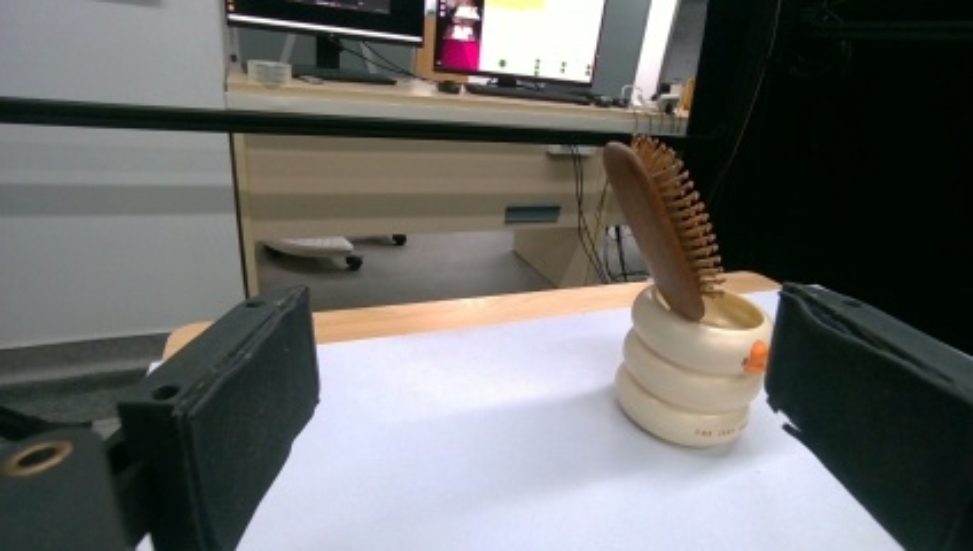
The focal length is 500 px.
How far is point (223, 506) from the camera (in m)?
0.06
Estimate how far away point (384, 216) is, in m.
1.51
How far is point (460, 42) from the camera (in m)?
1.67
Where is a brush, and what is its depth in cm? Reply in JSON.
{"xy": [664, 210], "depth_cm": 29.6}
